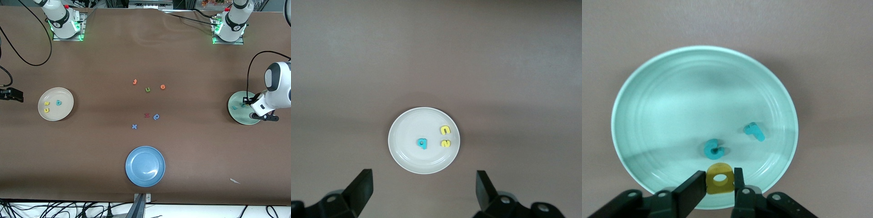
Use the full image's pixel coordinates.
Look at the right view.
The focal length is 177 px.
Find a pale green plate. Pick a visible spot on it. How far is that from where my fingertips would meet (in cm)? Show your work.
Where the fingertips would meet: pixel (717, 177), depth: about 16.4 cm
Pale green plate: pixel (673, 90), depth: about 19.0 cm
Ahead = object depth - fingertip depth = 19.0 - 16.4 = 2.6 cm
Right of the fingertips: about -5.0 cm
Down from the fingertips: about -8.4 cm
Straight-line distance = sqrt(ahead^2 + right^2 + down^2) = sqrt(2.6^2 + (-5.0)^2 + (-8.4)^2) = 10.1 cm
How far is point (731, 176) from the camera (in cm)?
15.2
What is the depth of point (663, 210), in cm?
9.6
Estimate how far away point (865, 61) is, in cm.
19.1
